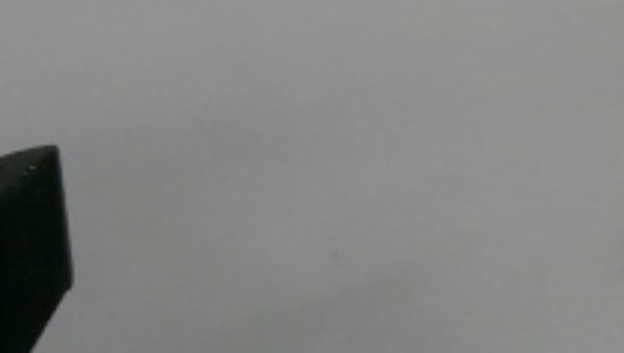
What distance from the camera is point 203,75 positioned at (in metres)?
0.202

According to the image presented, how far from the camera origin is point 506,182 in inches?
7.66

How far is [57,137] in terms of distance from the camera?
6.99 inches

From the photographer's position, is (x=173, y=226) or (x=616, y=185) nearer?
(x=173, y=226)

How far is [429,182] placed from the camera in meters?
0.190

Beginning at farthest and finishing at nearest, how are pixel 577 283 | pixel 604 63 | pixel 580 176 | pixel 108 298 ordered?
pixel 604 63, pixel 580 176, pixel 577 283, pixel 108 298

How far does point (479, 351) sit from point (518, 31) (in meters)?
0.134

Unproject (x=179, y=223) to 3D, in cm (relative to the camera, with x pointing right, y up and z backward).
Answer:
(-3.4, -1.2, -16.7)

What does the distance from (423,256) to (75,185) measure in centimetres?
9.4

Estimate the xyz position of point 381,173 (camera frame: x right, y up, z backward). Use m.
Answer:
(0.020, 0.001, -0.189)

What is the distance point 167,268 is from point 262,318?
26 mm

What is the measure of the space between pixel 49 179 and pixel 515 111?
16.5cm

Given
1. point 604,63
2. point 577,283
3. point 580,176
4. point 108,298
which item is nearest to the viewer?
point 108,298

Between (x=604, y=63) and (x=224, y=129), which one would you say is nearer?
(x=224, y=129)

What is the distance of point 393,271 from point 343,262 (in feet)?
0.043

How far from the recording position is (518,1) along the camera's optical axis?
0.257 m

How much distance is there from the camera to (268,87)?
20.3 cm

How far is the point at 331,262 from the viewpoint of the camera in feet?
0.550

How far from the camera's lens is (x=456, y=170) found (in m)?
0.194

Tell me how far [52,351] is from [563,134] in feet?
0.536

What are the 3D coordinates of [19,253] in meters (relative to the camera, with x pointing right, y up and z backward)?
(-0.037, -0.010, -0.081)

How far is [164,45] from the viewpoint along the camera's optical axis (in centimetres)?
20.8
